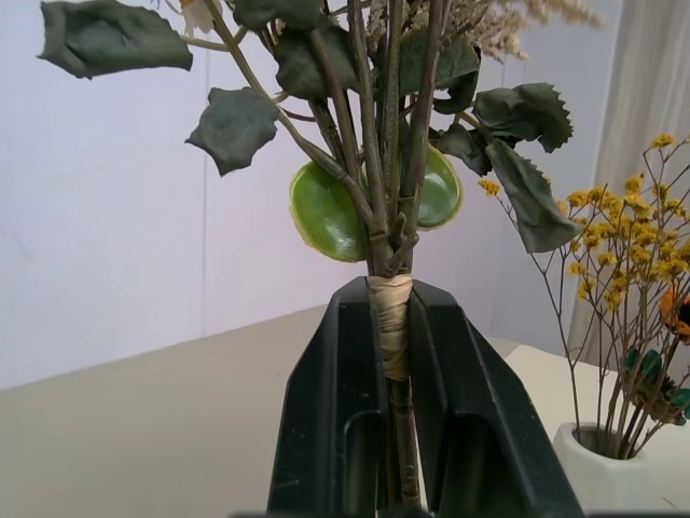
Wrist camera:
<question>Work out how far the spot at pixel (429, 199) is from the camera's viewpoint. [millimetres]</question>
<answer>103 millimetres</answer>
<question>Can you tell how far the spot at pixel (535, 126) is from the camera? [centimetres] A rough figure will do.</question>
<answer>12 centimetres</answer>
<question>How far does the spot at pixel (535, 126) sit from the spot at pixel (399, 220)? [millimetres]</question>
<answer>55 millimetres</answer>
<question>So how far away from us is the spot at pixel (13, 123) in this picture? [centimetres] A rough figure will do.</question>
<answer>45 centimetres</answer>
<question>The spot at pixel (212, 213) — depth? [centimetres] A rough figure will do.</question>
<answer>66 centimetres</answer>
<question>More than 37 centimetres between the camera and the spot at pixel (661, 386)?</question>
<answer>no</answer>
